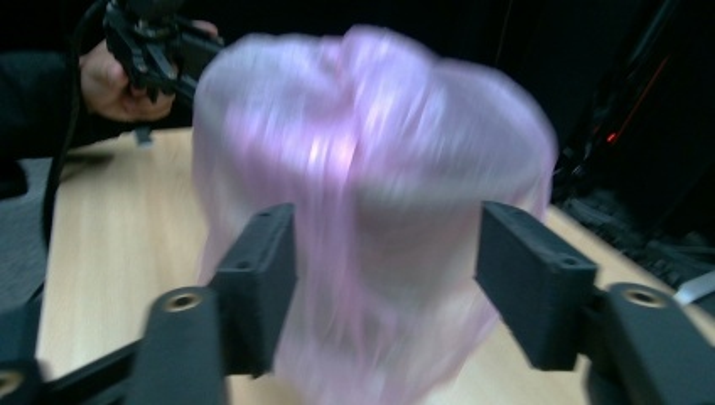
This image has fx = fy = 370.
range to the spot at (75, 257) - 33.8cm
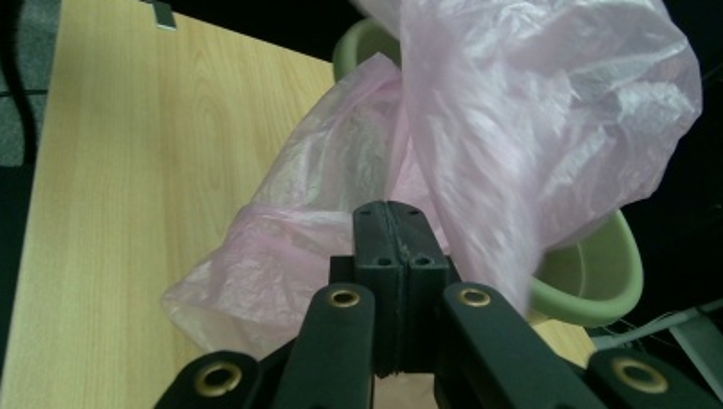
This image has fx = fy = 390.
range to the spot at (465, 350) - 6.3cm
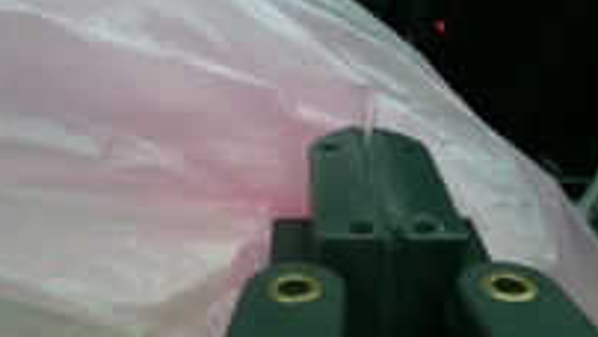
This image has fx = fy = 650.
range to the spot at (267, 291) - 7.1cm
